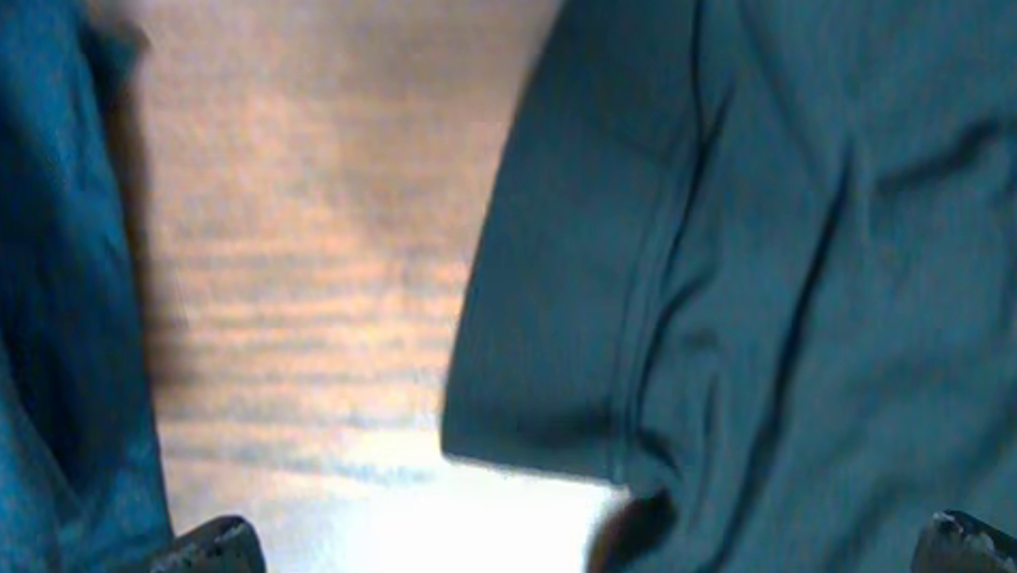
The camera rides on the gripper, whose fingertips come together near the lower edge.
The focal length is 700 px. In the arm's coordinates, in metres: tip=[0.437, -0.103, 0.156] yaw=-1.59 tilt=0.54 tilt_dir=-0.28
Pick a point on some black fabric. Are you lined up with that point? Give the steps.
Black fabric: pixel (870, 299)
Where the gripper would land: (520, 421)
Gap right in the image ≈ 0.136 m
Gap up in the image ≈ 0.047 m
Image right, in the arm's axes = (cos(yaw), sin(yaw)) = (cos(-1.59), sin(-1.59)) = (-0.019, -1.000)
Image up, in the arm's axes = (-sin(yaw), cos(yaw)) = (1.000, -0.019)
Move = gap right × image right + gap up × image up = 0.136 × (-0.019, -1.000) + 0.047 × (1.000, -0.019) = (0.044, -0.137) m
New position = tip + move = (0.437, -0.103) + (0.044, -0.137) = (0.481, -0.240) m
Distance to move = √(0.044² + (-0.137)²) = 0.144 m
Lined up (within 0.02 m)? 0.144 ≥ 0.02, so no
